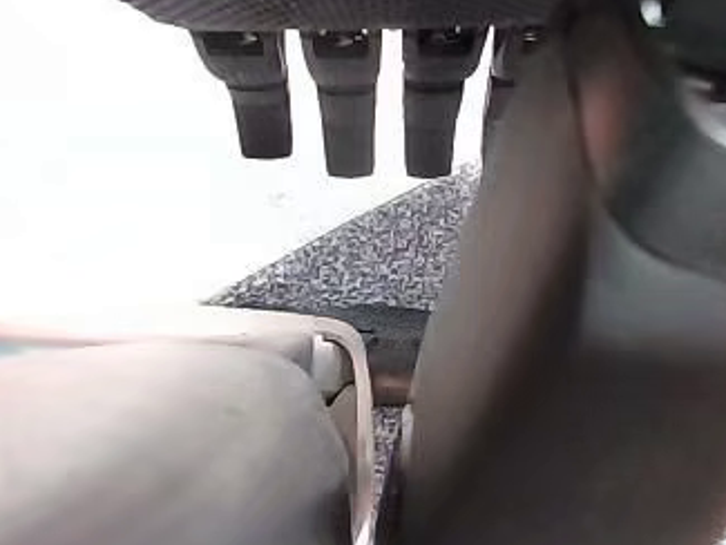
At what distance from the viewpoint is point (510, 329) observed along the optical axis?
0.076 metres

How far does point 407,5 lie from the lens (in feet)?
0.236

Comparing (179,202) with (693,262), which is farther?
(179,202)

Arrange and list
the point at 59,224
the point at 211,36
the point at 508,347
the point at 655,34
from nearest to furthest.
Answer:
the point at 655,34
the point at 508,347
the point at 211,36
the point at 59,224

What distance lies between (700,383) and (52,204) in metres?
0.511

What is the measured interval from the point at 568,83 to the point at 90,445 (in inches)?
2.53

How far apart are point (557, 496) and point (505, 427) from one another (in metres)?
0.012

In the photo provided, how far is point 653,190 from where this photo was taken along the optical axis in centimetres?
5.6

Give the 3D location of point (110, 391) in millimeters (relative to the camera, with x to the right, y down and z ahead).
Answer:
(-32, 15, 90)

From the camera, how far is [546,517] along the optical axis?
0.286 ft

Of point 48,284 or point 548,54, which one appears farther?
point 48,284

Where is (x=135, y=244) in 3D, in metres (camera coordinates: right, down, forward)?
(-0.168, -0.021, 0.505)

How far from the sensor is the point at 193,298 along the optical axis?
1.668ft

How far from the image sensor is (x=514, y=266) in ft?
0.239

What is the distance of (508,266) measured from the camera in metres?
0.074

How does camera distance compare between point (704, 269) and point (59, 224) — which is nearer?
point (704, 269)

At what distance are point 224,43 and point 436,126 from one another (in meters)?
0.059

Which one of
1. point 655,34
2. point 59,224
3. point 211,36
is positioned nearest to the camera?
point 655,34

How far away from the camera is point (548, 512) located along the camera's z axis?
0.283 feet

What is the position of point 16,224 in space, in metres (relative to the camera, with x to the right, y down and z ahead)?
(-0.252, -0.036, 0.503)

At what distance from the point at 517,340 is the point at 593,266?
15mm

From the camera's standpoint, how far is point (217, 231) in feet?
1.657
